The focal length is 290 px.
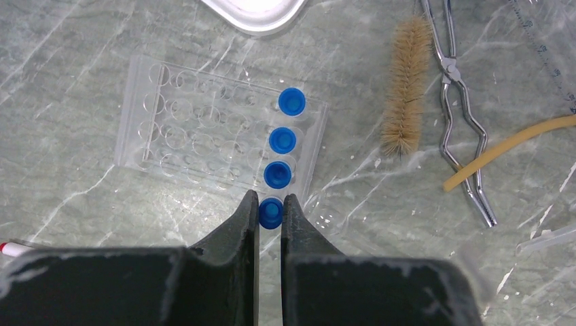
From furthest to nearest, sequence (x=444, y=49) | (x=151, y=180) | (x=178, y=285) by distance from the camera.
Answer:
1. (x=151, y=180)
2. (x=444, y=49)
3. (x=178, y=285)

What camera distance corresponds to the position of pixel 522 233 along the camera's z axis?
0.748ft

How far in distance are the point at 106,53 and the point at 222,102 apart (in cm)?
9.7

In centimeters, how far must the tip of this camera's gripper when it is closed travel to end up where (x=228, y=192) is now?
9.4

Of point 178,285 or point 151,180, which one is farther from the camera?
point 151,180

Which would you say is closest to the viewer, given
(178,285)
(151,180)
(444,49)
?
(178,285)

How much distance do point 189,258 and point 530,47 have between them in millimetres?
274

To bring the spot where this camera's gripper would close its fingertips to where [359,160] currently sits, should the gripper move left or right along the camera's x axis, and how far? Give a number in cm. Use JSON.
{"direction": "right", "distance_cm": 6.2}

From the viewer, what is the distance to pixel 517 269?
0.232m

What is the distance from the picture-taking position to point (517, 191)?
22.4cm

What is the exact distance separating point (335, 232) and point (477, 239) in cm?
11.2

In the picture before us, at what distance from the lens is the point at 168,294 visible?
0.031 meters

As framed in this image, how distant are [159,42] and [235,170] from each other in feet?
0.370

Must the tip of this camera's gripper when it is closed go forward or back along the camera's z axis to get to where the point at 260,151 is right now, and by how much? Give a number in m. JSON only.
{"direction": "forward", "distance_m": 0.079}

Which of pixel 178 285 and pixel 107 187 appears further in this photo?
pixel 107 187

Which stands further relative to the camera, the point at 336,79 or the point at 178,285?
the point at 336,79

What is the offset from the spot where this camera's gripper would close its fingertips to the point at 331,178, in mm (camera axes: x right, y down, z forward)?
(41, -7, 79)

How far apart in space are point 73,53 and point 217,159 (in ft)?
0.453

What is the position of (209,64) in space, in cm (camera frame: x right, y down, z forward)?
(-5.9, -7.6, 22.1)

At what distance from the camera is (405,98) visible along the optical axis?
0.198 metres

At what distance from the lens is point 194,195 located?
0.235 m

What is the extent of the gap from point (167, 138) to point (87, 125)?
66 mm

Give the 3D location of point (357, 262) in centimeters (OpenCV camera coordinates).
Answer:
(0.8, 1.1, 3.4)

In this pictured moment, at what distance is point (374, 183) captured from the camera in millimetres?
228

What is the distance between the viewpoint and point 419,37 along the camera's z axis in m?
0.194

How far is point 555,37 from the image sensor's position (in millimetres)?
208

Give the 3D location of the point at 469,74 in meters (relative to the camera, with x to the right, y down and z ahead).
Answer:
(0.134, -0.067, 0.214)
